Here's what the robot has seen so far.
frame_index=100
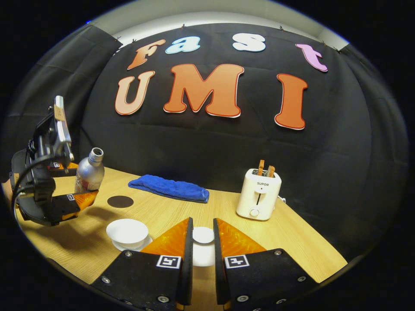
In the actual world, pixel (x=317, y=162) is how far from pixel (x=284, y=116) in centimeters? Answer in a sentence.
The real-world distance between pixel (x=317, y=162) and pixel (x=284, y=116) is approximately 27.1 cm.
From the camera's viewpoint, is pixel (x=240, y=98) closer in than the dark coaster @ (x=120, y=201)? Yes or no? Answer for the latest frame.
No
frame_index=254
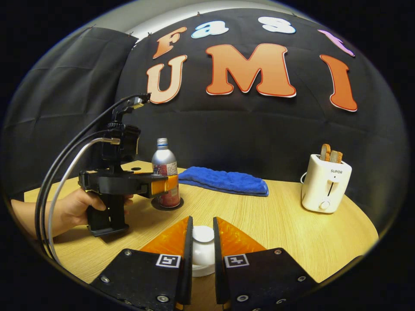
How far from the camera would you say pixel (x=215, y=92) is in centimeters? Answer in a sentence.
Seen from the camera, pixel (x=215, y=92) lies at a depth of 51.1 cm.
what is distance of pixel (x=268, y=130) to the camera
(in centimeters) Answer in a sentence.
Relative to the camera, pixel (x=268, y=130) sits at a depth of 46.9 cm.
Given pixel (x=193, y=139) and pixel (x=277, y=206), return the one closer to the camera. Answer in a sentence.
Comparing pixel (x=193, y=139) with pixel (x=277, y=206), the nearer to the camera is pixel (x=277, y=206).
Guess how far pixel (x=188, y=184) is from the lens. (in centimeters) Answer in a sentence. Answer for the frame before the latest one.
Pixel (x=188, y=184) sits 61.5 cm from the camera.
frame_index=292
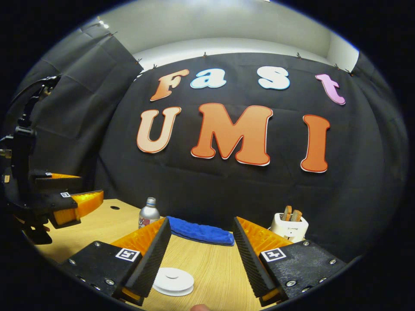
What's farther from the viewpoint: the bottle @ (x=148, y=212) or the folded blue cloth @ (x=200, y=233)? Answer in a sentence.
For the bottle @ (x=148, y=212) versus the folded blue cloth @ (x=200, y=233), the deeper object is the folded blue cloth.
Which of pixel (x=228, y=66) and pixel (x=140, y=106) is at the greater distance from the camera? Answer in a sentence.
Of the two, pixel (x=228, y=66) and pixel (x=140, y=106), the farther is pixel (x=140, y=106).
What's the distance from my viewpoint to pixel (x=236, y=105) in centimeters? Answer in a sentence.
The distance from the camera to pixel (x=236, y=105) is 60.7 cm.
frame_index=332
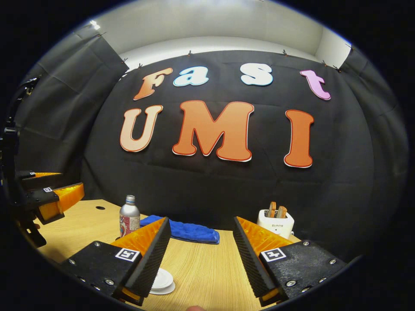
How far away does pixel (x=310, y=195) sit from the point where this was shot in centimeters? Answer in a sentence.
Along the camera's viewing axis, pixel (x=310, y=195) is 45.1 cm out.
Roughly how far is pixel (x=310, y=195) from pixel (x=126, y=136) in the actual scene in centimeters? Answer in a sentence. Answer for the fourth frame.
distance from pixel (x=310, y=195) to pixel (x=126, y=136) is roughly 100.8 cm
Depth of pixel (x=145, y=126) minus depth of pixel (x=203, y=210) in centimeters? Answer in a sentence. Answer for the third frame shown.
The depth gap between pixel (x=203, y=210) and the farther pixel (x=145, y=126) is 17.1 cm.
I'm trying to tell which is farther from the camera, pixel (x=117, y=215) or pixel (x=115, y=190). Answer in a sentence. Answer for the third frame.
Comparing pixel (x=117, y=215) with pixel (x=115, y=190), the object at greater depth is pixel (x=115, y=190).
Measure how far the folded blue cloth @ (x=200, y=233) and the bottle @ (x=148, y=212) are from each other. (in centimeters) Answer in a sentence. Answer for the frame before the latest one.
Going straight from the folded blue cloth @ (x=200, y=233) to the bottle @ (x=148, y=212) covers 26.7 cm.
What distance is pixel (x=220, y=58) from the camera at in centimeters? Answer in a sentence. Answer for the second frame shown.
Pixel (x=220, y=58) lies at roughly 44.6 cm from the camera.
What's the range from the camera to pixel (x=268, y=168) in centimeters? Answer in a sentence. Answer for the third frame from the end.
From the lens, pixel (x=268, y=168) is about 51.5 cm away.
